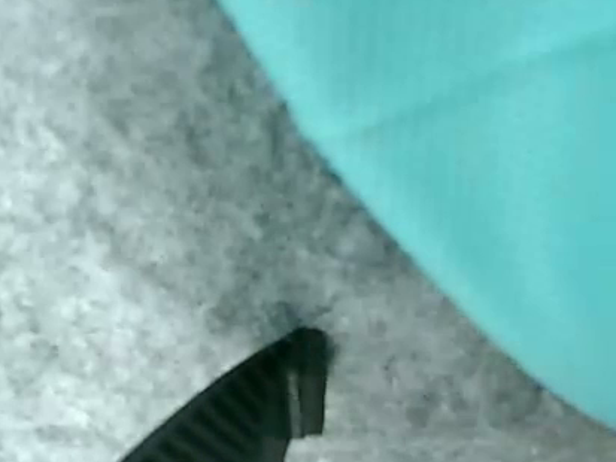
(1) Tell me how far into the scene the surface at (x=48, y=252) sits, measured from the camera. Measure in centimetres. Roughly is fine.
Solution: Its depth is about 10 centimeters.
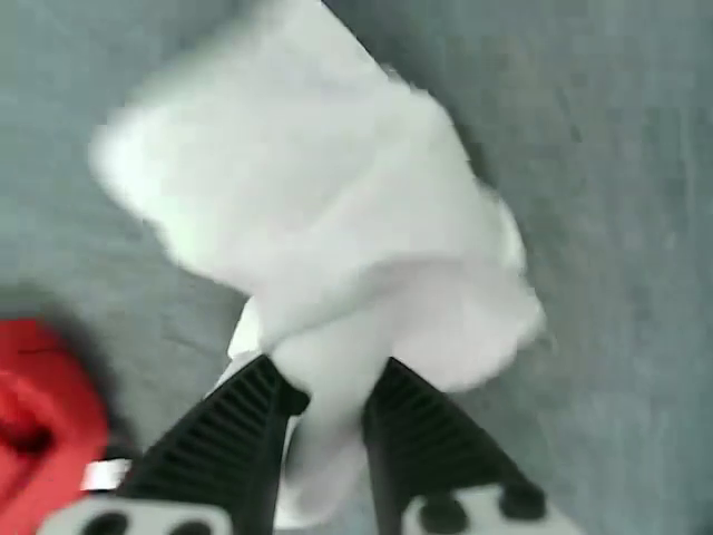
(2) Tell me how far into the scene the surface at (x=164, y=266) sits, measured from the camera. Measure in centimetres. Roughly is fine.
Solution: Its depth is about 24 centimeters.
